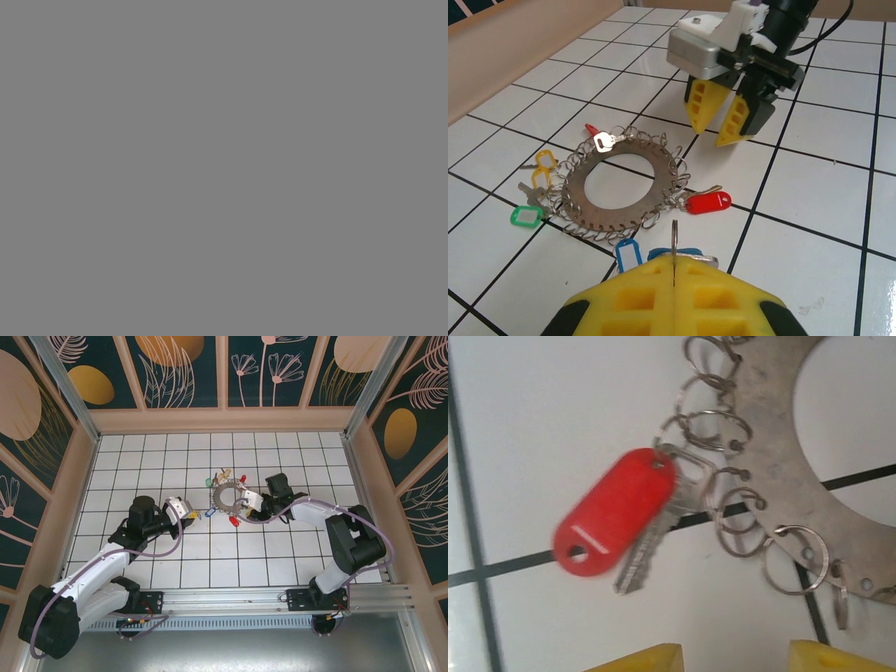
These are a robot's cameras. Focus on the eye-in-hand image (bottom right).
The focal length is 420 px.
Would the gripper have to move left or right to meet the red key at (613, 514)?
It's left for the red key at (613, 514).
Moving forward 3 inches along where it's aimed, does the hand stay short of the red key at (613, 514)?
No
